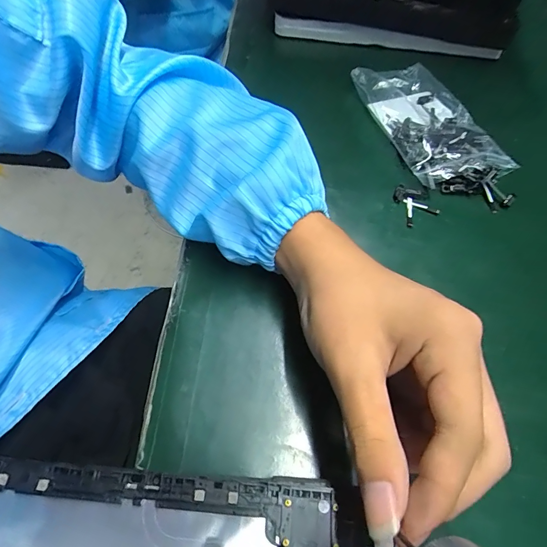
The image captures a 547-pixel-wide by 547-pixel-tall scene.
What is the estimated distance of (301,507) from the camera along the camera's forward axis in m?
0.165

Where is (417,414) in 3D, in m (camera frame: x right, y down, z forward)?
(0.070, 0.068, 0.177)

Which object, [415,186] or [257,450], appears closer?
[257,450]

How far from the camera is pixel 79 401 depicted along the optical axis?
33.8 centimetres

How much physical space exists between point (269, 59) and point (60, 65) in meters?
0.307

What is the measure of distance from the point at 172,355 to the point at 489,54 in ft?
1.438

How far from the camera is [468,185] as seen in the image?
0.959 feet

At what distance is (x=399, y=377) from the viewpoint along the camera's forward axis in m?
0.178

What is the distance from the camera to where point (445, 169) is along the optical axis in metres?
0.290

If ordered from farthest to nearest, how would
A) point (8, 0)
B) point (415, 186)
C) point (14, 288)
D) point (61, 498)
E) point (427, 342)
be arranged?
point (14, 288) → point (415, 186) → point (8, 0) → point (61, 498) → point (427, 342)

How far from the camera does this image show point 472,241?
0.865ft

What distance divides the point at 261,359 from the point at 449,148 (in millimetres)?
238

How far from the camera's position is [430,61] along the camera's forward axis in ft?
1.359

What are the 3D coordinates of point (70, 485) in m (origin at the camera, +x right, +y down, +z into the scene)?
(-0.095, 0.099, 0.171)

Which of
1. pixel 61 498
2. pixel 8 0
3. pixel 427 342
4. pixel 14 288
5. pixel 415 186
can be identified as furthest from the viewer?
pixel 14 288

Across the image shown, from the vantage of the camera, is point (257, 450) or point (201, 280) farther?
point (201, 280)

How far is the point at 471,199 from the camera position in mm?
294

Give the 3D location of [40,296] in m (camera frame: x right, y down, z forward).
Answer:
(-0.230, 0.022, 0.360)

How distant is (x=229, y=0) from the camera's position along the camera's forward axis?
643 millimetres

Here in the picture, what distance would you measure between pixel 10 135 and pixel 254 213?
0.165m

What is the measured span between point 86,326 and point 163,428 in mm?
211

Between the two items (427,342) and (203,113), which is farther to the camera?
(203,113)
